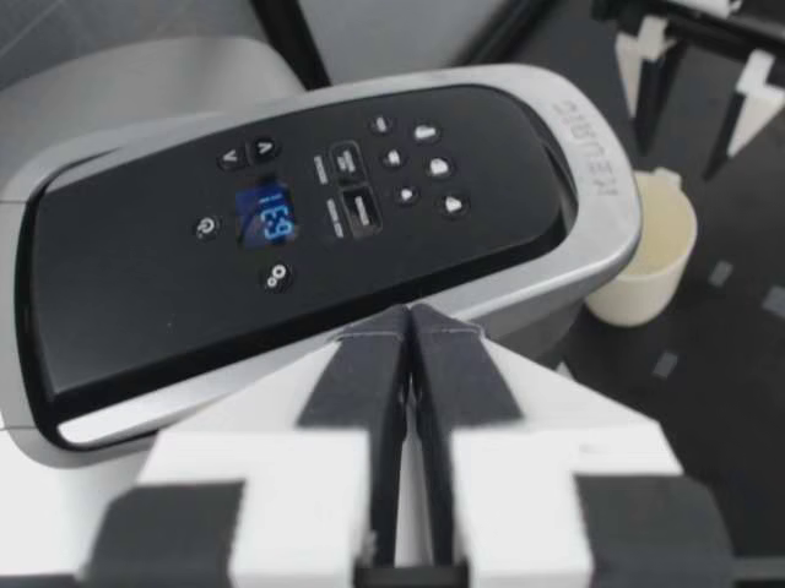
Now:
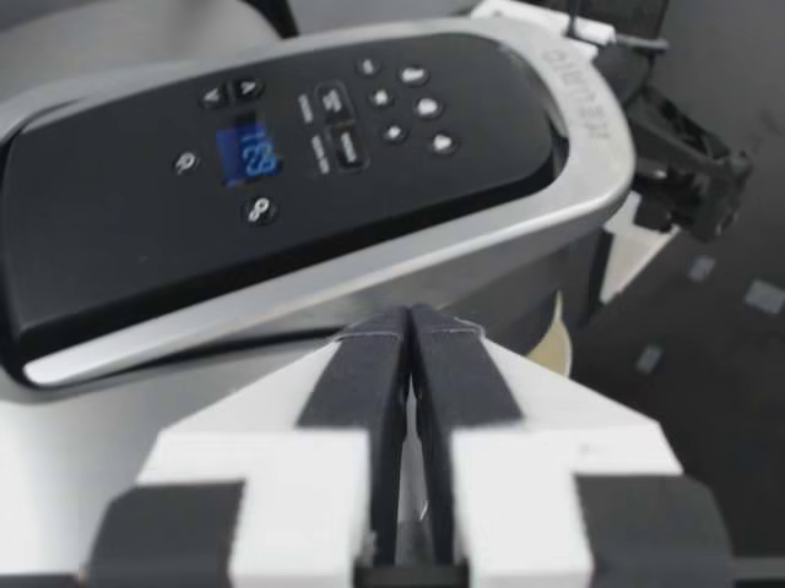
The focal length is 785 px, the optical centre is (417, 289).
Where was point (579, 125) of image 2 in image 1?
[588, 182]
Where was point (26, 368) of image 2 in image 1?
[60, 428]
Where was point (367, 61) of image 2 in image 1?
[380, 119]
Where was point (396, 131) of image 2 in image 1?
[408, 193]
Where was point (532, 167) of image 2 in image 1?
[543, 227]
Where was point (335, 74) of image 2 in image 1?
[349, 132]
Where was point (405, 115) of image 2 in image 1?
[417, 176]
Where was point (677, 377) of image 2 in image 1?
[694, 384]
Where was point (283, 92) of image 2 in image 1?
[299, 152]
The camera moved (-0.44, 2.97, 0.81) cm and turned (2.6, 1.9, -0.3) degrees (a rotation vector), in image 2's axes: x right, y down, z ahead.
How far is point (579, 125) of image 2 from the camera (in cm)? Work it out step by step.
In image 1: (588, 182)
Lens distortion: small
Without the rotation = (588, 182) rotated by (-2.6, -1.9, 0.3) degrees = (561, 219)
Parallax in y = 219 - 125 = 94 px
Pixels from centre = 219 - 289 = -70 px
Depth = (focal length * move down - pixels from centre * move ahead) / parallax = (785 * 2.97 - (-70) * 0.81) / 94 = (2331.45 - (-56.7)) / 94 = 2388.15 / 94 = 25.4 cm
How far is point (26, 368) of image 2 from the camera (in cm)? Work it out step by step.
In image 1: (60, 428)
Lens distortion: small
Without the rotation = (60, 428) rotated by (-2.6, -1.9, 0.3) degrees = (24, 466)
Parallax in y = 466 - 368 = 98 px
Pixels from centre = 466 - 289 = 177 px
Depth = (focal length * move down - pixels from centre * move ahead) / parallax = (785 * 2.97 - 177 * 0.81) / 98 = (2331.45 - 143.37) / 98 = 2188.08 / 98 = 22.3 cm
